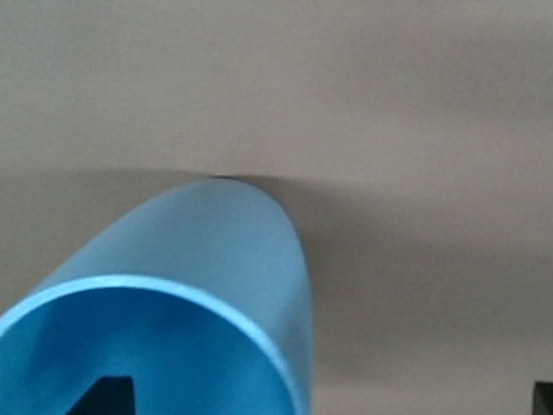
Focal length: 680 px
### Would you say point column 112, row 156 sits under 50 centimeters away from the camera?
Yes.

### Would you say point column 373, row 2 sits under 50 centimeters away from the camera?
Yes.

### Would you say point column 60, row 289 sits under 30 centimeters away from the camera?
Yes.

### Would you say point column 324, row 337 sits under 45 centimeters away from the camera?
Yes.

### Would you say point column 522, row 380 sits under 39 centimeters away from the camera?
Yes.

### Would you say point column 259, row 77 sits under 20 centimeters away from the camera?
No.

